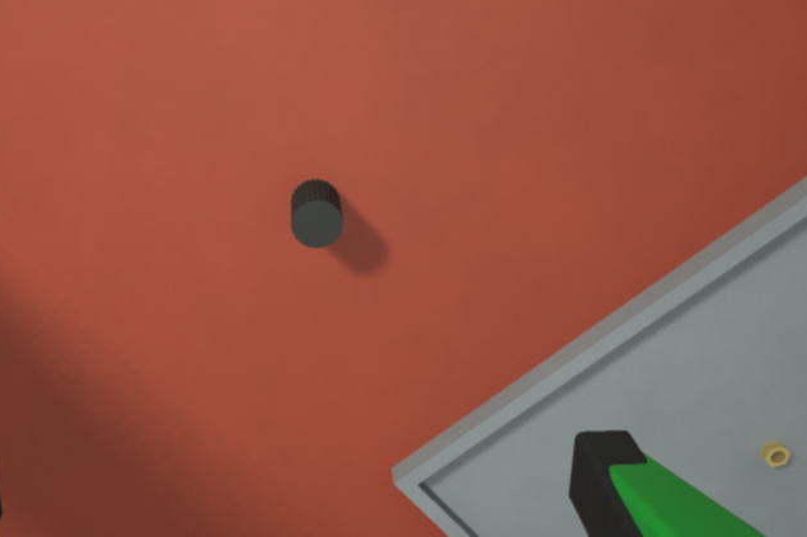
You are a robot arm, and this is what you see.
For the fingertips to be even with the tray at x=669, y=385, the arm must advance 0.242 metres.
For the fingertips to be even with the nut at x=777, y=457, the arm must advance 0.240 metres.
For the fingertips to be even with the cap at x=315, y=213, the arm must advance 0.222 metres.
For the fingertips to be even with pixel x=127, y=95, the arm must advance 0.246 metres.
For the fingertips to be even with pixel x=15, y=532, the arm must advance 0.253 metres.
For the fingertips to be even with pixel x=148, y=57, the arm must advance 0.246 metres.
